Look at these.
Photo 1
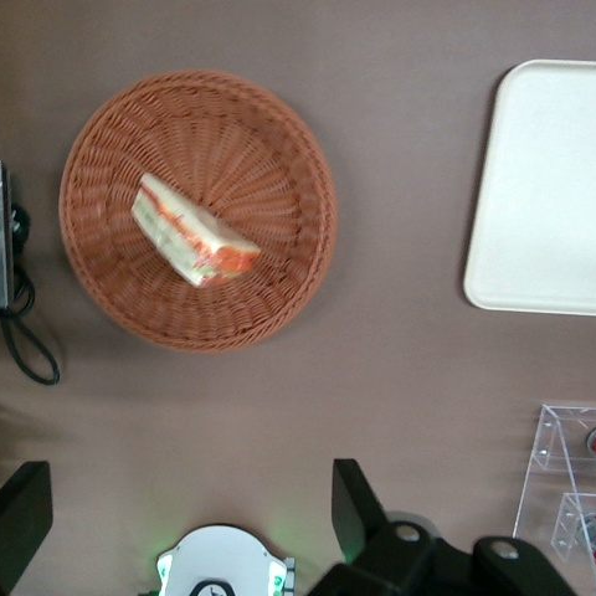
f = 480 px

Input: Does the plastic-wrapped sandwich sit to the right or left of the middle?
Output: left
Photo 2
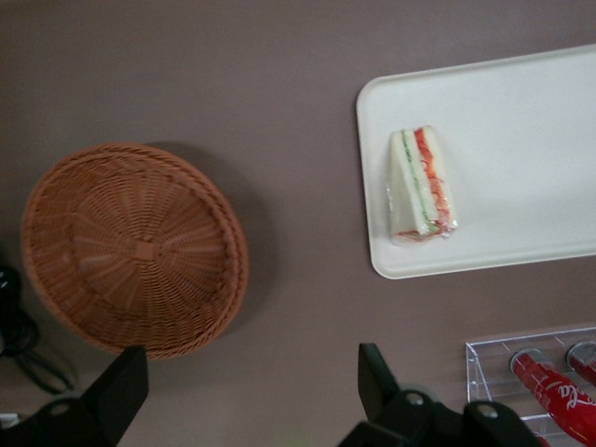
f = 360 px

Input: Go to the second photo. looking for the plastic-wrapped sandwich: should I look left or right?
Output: right
